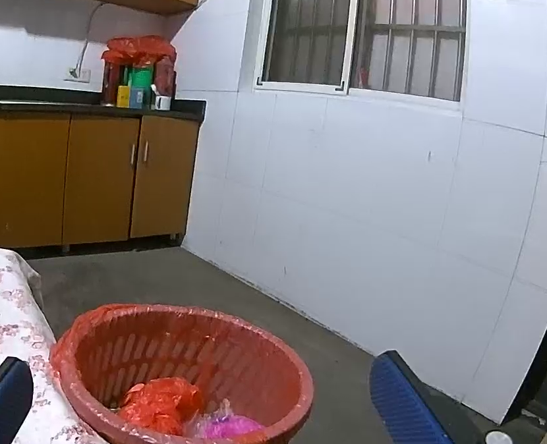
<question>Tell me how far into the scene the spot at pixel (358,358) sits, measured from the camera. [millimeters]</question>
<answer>1490 millimeters</answer>
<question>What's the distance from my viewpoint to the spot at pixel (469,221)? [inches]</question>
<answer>49.5 inches</answer>
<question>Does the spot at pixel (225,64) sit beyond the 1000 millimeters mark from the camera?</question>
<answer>Yep</answer>
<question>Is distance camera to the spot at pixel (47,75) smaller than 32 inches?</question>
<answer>Nope</answer>
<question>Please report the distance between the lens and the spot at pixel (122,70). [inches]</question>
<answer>87.1 inches</answer>
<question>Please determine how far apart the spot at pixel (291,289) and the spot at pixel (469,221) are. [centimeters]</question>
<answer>86.6 centimeters</answer>
